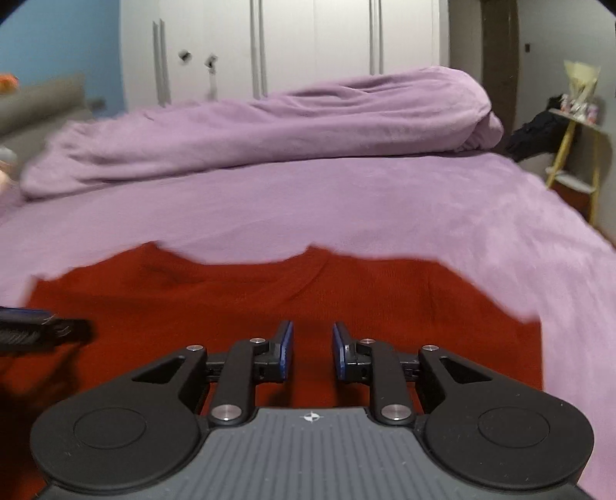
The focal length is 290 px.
Comparing pixel (x=414, y=204) with pixel (x=236, y=56), the nearer to the camera is pixel (x=414, y=204).
Between pixel (x=390, y=142) and pixel (x=492, y=435), the more distant from the lens is pixel (x=390, y=142).
The camera depth at pixel (x=518, y=192) is 0.37 metres.
The estimated distance from pixel (x=236, y=56) to pixel (x=342, y=85) is 1.38 metres.
In this image, the depth of pixel (x=163, y=439) is roughly 0.04 metres.
Pixel (x=342, y=85) appears at a camera distance of 0.70 metres.
As the crow flies, pixel (x=163, y=439) to pixel (x=492, y=435) is 0.07 metres.
